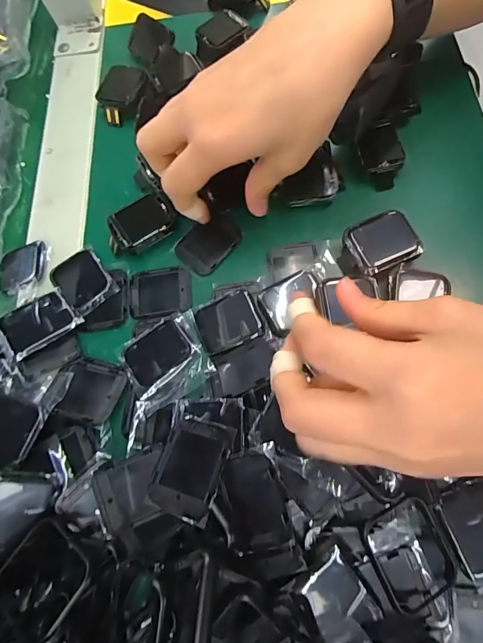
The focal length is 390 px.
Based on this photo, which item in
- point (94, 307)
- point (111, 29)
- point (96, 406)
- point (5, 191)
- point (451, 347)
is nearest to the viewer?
point (451, 347)

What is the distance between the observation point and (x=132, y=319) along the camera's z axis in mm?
256

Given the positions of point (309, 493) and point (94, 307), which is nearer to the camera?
point (309, 493)

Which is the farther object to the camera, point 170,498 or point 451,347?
point 170,498

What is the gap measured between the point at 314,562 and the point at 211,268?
171 mm

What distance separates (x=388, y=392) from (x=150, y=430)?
0.144 m

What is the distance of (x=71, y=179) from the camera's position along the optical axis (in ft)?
0.971

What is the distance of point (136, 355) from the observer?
0.796 feet

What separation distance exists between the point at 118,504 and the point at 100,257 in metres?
0.151

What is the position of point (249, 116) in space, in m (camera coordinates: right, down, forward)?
(0.004, -0.100, 0.180)

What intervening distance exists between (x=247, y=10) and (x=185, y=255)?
241mm

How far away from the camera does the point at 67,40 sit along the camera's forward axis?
1.118 feet

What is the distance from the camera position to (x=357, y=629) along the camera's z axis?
0.590 feet

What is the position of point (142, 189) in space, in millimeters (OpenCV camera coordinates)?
(-70, -97, 281)

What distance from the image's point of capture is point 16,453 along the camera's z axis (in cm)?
22.1

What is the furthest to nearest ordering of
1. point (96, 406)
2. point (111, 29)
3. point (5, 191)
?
point (111, 29) > point (5, 191) > point (96, 406)

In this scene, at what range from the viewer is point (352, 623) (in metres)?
0.181

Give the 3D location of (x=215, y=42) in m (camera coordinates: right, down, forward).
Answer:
(-0.020, -0.226, 0.297)

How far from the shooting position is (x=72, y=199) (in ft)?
0.953

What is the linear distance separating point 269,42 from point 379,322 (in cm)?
14.4

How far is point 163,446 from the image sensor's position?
0.699 ft

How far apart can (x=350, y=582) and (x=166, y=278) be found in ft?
0.638

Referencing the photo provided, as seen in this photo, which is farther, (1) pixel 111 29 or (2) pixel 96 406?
(1) pixel 111 29
